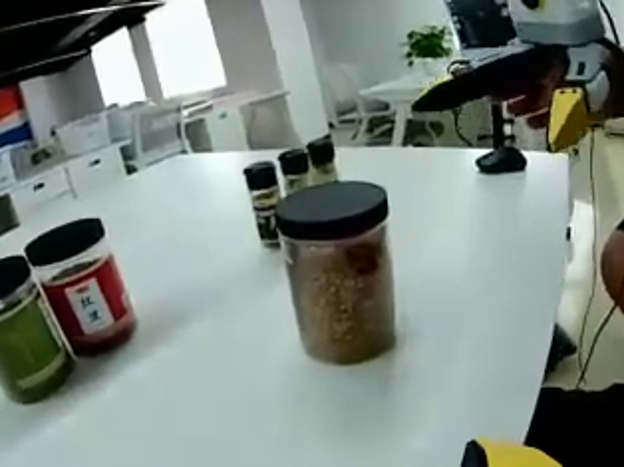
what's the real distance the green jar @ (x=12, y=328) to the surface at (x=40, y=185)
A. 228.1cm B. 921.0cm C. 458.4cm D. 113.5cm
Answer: A
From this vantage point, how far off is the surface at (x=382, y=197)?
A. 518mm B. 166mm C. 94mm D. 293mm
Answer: D
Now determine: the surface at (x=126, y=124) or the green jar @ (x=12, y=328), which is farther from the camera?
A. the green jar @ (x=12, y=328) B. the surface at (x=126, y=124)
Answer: B
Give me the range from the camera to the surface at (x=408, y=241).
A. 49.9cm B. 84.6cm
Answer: A
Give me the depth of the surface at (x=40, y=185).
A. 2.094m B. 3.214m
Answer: A
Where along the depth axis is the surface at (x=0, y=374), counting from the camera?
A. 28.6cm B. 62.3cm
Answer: A
